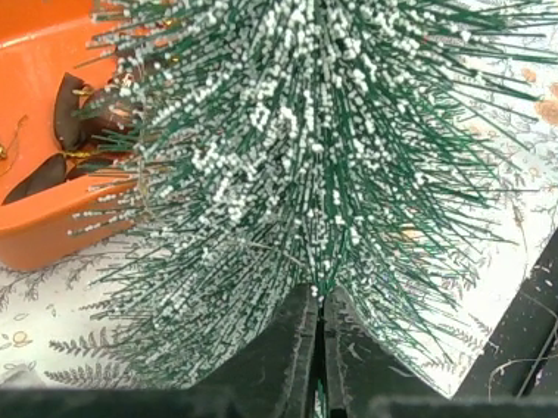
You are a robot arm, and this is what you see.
Compute the depth of the point at column 529, row 265 in camera coordinates. Answer in a sentence. Looking through the camera, the point at column 529, row 265 is about 46.5 centimeters away.
Which sits closer to the camera, the point at column 314, row 108 or the point at column 348, row 280, in this frame? Answer in a sentence. Comparing the point at column 314, row 108 and the point at column 348, row 280, the smaller distance from the camera belongs to the point at column 314, row 108.
What's the depth of the point at column 449, row 328 in this frame? Answer in a sentence. The point at column 449, row 328 sits 41.8 centimeters from the camera.
